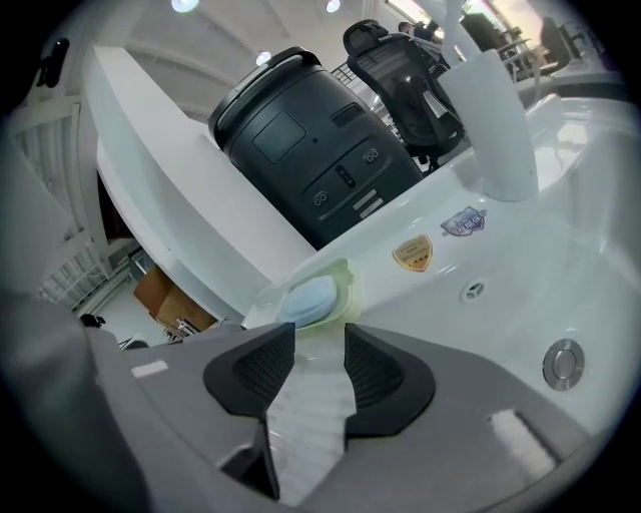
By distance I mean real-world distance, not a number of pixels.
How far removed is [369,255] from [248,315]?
0.27 metres

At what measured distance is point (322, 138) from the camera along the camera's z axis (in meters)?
0.42

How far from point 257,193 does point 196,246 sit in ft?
0.79

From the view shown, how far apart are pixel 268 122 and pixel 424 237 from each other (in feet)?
1.83

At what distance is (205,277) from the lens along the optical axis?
1.116 feet

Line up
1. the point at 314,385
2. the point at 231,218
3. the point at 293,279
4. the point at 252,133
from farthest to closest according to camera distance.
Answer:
the point at 252,133, the point at 231,218, the point at 293,279, the point at 314,385

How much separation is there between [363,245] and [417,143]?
86.8 cm

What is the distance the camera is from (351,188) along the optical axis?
48.2cm

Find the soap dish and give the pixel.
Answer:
(318,294)

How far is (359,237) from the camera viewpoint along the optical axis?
0.18 metres

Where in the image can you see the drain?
(565,362)

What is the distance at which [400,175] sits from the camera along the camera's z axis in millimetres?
468

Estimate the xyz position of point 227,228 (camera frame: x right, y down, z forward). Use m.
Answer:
(-0.194, -0.048, 0.284)

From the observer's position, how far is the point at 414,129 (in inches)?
23.76

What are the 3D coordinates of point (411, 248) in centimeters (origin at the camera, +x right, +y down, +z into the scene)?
(8.7, -0.3, 13.6)

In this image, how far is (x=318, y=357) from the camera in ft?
0.55

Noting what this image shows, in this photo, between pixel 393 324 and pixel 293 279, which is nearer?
pixel 393 324

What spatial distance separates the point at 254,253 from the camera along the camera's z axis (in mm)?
309

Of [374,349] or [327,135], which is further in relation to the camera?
[327,135]
